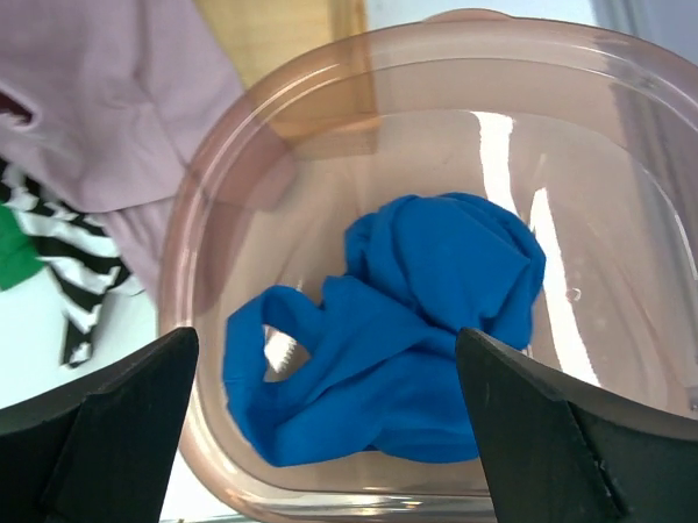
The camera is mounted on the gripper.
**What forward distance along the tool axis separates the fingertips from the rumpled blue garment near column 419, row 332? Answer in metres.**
Approximately 0.109 metres.

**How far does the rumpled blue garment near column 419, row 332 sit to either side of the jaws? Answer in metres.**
Roughly 0.069 metres right for the rumpled blue garment near column 419, row 332.

